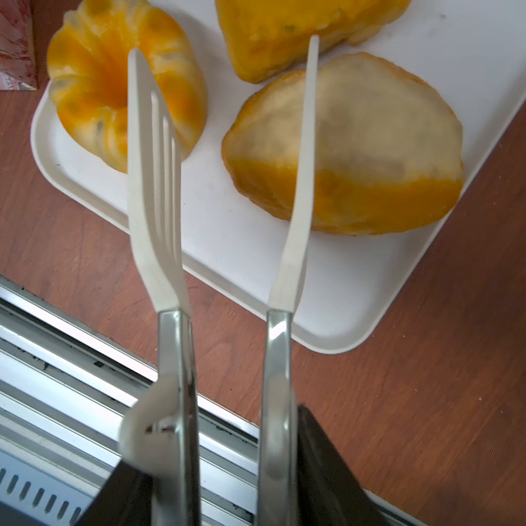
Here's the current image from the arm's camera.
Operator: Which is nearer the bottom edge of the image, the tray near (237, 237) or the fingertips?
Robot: the fingertips
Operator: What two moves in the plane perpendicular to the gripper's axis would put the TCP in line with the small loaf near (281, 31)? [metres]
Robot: right by 0.024, up by 0.117
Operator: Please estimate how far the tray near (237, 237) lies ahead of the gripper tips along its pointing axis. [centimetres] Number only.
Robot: 13.3
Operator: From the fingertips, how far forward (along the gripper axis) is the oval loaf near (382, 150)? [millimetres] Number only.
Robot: 92
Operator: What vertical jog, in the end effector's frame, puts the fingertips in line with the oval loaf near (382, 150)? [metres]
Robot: up by 0.067
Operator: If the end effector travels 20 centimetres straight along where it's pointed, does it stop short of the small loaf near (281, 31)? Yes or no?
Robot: no
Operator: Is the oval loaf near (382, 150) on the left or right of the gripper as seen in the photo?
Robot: right
